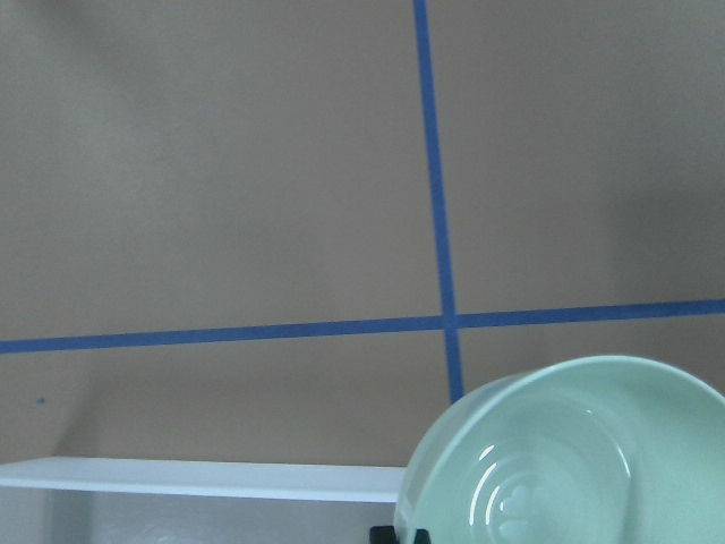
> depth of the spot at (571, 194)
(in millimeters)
375 millimeters
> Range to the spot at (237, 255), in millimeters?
404 millimeters
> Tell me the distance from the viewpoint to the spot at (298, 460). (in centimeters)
38 centimeters
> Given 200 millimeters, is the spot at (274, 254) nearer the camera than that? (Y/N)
N
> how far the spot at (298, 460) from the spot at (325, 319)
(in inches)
4 inches
